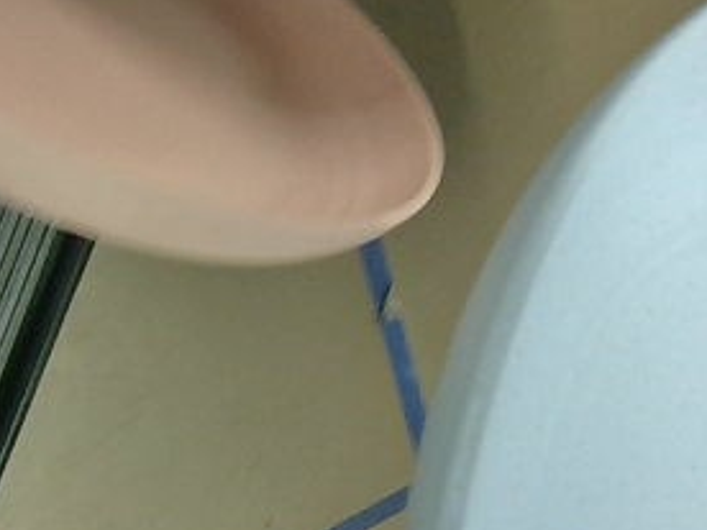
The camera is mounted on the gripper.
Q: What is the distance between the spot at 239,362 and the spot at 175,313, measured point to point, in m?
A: 0.034 meters
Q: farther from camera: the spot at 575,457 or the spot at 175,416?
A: The spot at 175,416
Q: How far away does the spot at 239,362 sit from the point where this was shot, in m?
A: 0.444 meters
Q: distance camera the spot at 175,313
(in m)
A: 0.426 meters
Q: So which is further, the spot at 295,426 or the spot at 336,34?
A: The spot at 295,426
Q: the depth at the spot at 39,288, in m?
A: 0.375 meters
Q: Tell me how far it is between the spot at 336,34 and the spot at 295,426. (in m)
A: 0.175 meters
